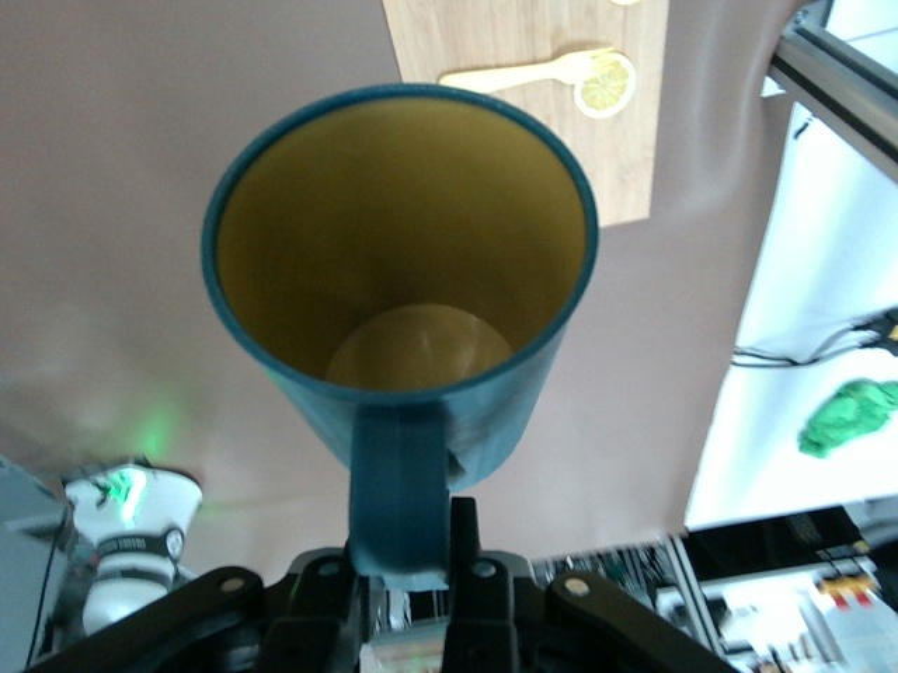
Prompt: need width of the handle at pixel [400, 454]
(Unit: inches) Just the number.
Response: 0.7

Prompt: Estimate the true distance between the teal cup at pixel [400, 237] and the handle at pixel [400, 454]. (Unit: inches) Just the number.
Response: 3.5

